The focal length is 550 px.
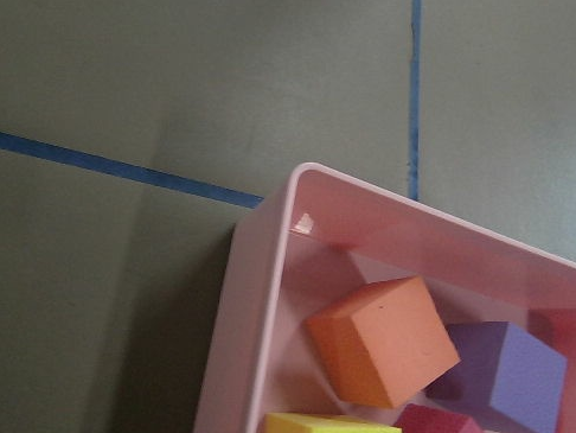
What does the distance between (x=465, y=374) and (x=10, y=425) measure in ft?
0.968

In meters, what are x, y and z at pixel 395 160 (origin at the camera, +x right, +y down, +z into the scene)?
(0.088, -0.046, 0.458)

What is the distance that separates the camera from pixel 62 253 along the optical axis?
1.071ft

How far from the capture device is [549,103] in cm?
56.3

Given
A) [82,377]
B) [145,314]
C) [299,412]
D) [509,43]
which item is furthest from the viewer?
[509,43]

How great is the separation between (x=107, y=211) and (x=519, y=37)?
17.64 inches

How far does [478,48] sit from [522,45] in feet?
0.206

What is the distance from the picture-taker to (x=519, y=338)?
394 millimetres

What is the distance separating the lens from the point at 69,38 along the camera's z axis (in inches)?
13.86

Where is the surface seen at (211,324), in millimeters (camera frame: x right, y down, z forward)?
(-50, 70, 359)

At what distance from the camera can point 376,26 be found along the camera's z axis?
478mm

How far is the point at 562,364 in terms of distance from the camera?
0.408 meters

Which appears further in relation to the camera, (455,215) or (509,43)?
(509,43)

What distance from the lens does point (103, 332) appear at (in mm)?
328

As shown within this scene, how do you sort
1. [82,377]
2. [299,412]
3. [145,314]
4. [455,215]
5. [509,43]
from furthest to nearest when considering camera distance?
1. [509,43]
2. [455,215]
3. [299,412]
4. [145,314]
5. [82,377]

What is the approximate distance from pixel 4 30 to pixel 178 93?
0.378 feet

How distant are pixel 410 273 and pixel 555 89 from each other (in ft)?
0.917

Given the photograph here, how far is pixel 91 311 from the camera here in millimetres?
328

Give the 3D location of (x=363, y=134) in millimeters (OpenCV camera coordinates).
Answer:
(61, -67, 449)

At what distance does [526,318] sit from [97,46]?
1.333 ft

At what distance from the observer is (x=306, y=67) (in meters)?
0.436

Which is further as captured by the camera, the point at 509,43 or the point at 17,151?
the point at 509,43

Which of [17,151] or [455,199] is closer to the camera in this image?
[17,151]
